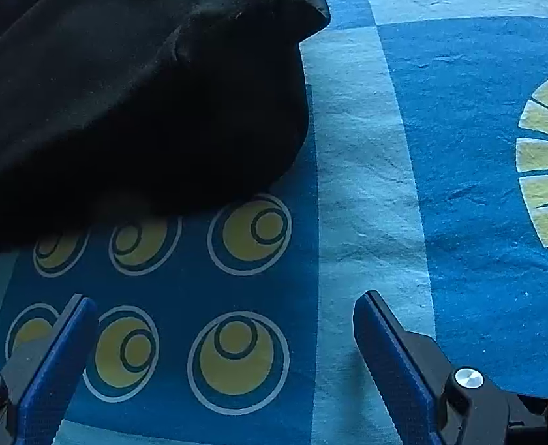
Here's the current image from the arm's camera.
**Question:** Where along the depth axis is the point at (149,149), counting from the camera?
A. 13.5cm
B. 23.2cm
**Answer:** A. 13.5cm

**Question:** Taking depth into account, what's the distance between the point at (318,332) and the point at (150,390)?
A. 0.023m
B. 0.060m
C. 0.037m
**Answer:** B. 0.060m

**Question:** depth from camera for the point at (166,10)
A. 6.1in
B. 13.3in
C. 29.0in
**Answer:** A. 6.1in

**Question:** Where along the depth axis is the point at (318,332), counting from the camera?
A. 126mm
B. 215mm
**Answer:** A. 126mm

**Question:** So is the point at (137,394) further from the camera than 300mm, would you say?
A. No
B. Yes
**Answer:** A. No

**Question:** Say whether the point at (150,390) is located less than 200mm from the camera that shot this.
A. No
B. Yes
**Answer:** B. Yes

